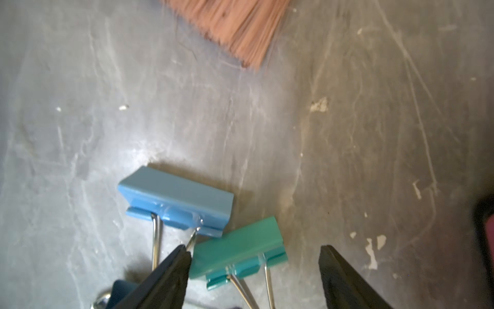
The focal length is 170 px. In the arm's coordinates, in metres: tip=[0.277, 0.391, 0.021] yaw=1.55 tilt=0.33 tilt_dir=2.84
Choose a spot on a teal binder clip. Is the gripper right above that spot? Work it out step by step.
Teal binder clip: at (238, 248)
Going straight down, the gripper lands at: (253, 254)
Error right in the picture ≈ -0.008 m
Error up in the picture ≈ 0.002 m
Picture right, in the arm's axes = (cos(yaw), sin(yaw)) = (cos(1.55), sin(1.55)) = (0.021, 1.000)
Picture up, in the arm's axes = (-sin(yaw), cos(yaw)) = (-1.000, 0.021)
Move = error right * picture right + error up * picture up = -0.008 * (0.021, 1.000) + 0.002 * (-1.000, 0.021) = (-0.002, -0.008) m
Target = tip + move = (0.277, 0.391) + (-0.002, -0.008) = (0.275, 0.383) m
Length of the move = sqrt((-0.002)^2 + (-0.008)^2) = 0.008 m
Lined up (within 0.02 m)? 0.008 < 0.02, so yes
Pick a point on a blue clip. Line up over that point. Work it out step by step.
Blue clip: at (176, 198)
Going straight down, the gripper lands at: (253, 254)
Error right in the picture ≈ -0.038 m
Error up in the picture ≈ 0.032 m
Picture right, in the arm's axes = (cos(yaw), sin(yaw)) = (cos(1.55), sin(1.55)) = (0.021, 1.000)
Picture up, in the arm's axes = (-sin(yaw), cos(yaw)) = (-1.000, 0.021)
Move = error right * picture right + error up * picture up = -0.038 * (0.021, 1.000) + 0.032 * (-1.000, 0.021) = (-0.033, -0.037) m
Target = tip + move = (0.277, 0.391) + (-0.033, -0.037) = (0.244, 0.354) m
Length of the move = sqrt((-0.033)^2 + (-0.037)^2) = 0.050 m
Lined up already (within 0.02 m)? 0.050 >= 0.02, so no
